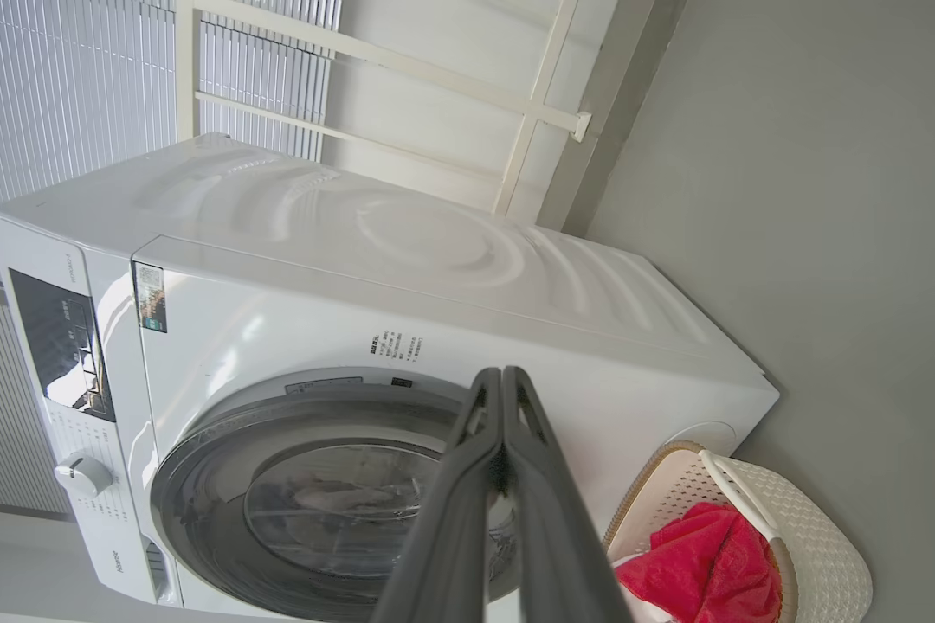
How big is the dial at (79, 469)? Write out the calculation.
Actual size ≈ 5.4 cm
Endpoints: (69, 456), (98, 493)
Size in pixels = sqrt((98 - 69)^2 + (493 - 456)^2) = 47 px
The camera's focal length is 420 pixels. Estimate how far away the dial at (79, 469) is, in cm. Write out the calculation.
Distance = focal length * actual size / size in pixels = 420 * 5.4 / 47 = 48.3 cm
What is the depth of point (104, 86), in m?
1.117
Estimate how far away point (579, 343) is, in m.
0.472
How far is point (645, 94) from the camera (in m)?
1.074
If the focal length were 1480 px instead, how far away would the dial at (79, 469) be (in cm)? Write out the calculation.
Distance = focal length * actual size / size in pixels = 1480 * 5.4 / 47 = 170.0 cm
